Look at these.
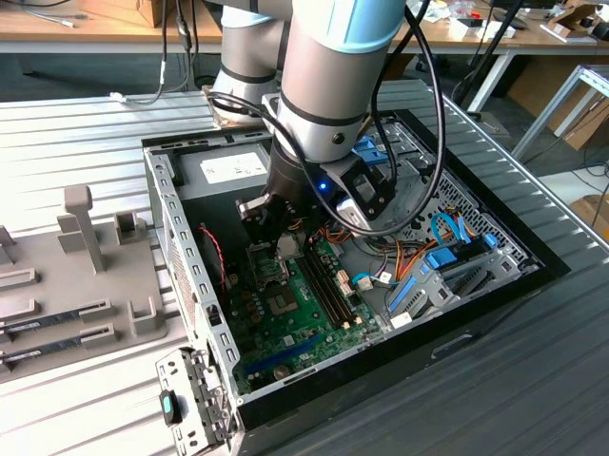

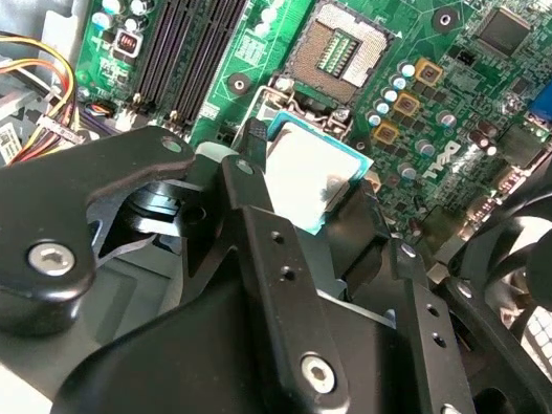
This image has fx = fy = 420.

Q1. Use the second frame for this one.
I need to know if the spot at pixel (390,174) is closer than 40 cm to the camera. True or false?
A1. True

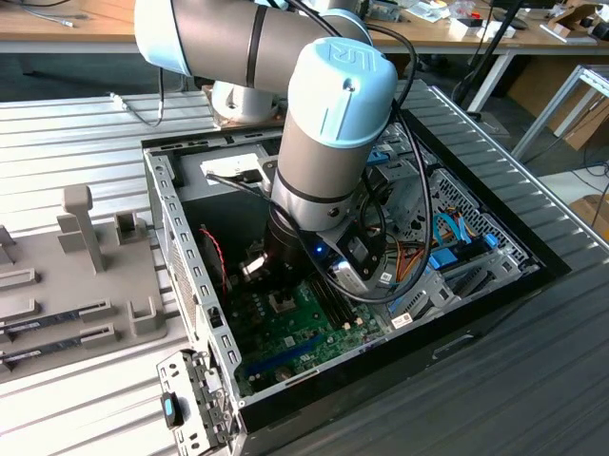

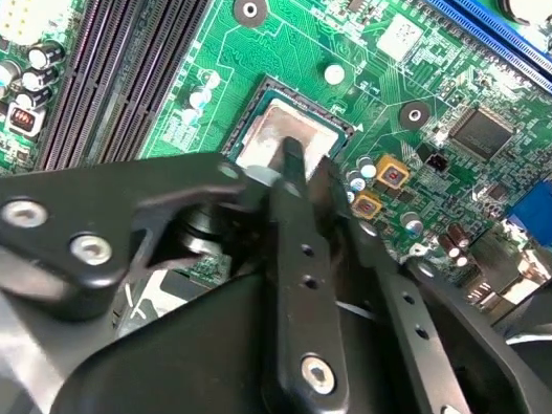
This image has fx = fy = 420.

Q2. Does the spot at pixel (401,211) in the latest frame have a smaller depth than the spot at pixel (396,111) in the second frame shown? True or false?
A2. True

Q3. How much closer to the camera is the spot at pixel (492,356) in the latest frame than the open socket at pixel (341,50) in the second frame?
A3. 11.0 cm

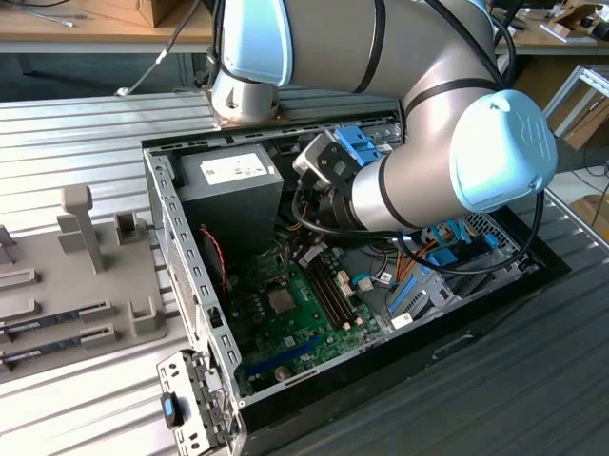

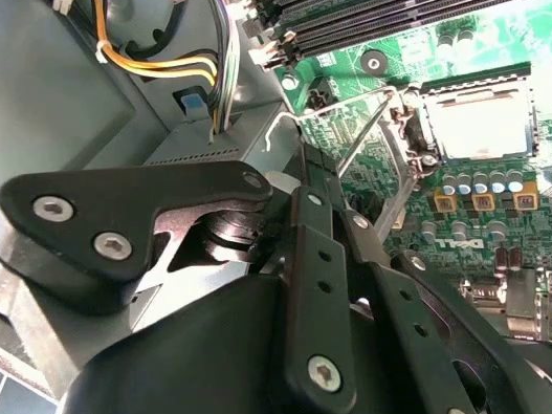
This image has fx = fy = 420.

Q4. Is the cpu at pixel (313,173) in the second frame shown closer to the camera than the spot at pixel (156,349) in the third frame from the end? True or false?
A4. False

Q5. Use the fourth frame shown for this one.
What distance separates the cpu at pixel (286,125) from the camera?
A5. Roughly 16.1 cm

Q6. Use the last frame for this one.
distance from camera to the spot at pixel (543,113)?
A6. Roughly 16.6 cm

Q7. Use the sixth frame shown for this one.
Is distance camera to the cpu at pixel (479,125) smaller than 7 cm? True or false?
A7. False

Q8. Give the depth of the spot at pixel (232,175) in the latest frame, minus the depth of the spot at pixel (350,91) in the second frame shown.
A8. -10.1 cm

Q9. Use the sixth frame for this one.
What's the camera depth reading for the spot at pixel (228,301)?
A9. Roughly 7.8 cm

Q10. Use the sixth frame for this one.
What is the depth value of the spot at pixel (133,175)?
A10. Roughly 9.5 cm

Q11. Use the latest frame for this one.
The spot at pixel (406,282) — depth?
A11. Roughly 9.9 cm

